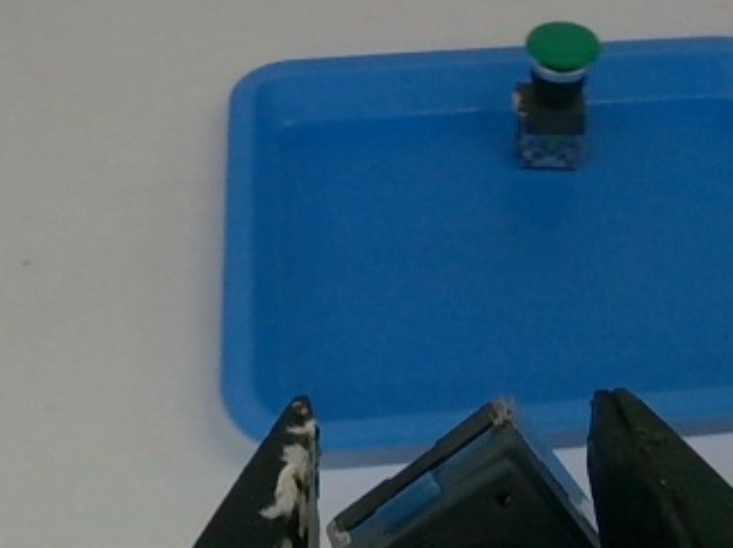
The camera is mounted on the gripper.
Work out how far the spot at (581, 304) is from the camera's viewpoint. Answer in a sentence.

The spot at (581, 304) appears at a camera distance of 17.3 inches.

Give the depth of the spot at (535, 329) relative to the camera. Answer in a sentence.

Measured from the camera, the spot at (535, 329) is 16.9 inches away.

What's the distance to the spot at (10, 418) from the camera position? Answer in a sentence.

Relative to the camera, the spot at (10, 418) sits at a depth of 15.9 inches.

